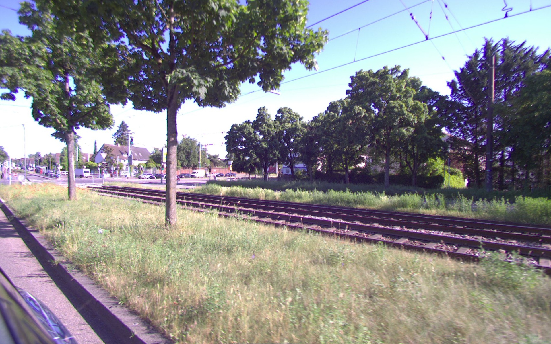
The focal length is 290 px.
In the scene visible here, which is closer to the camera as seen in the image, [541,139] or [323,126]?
[541,139]

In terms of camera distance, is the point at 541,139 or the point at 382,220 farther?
the point at 541,139

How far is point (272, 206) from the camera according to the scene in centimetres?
1454

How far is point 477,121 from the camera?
34.0 m

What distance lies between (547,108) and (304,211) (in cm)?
1873

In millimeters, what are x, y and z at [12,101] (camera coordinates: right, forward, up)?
(-10249, 11346, 2694)

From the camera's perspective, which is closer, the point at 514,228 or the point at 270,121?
the point at 514,228

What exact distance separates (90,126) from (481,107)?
37.6 metres

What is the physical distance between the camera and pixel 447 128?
32795 millimetres

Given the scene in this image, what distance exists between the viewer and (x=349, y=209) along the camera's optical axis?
41.0 ft

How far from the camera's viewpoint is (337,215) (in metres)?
10.4

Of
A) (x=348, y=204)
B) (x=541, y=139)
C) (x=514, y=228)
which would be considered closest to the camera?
(x=514, y=228)

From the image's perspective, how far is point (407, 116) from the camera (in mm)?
25277

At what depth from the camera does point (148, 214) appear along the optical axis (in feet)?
31.5

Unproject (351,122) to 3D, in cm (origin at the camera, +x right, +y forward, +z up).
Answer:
(741, 2654, 434)

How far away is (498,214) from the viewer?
30.5 feet

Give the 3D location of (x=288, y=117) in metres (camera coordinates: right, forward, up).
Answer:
(3.05, 49.56, 9.05)

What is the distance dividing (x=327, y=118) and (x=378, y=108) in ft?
46.8

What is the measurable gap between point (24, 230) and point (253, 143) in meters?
36.3

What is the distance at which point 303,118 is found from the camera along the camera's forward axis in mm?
50044

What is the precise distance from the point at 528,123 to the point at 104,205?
86.7ft

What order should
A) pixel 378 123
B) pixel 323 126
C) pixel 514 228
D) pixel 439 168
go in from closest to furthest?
1. pixel 514 228
2. pixel 378 123
3. pixel 439 168
4. pixel 323 126

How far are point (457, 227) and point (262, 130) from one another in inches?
1447
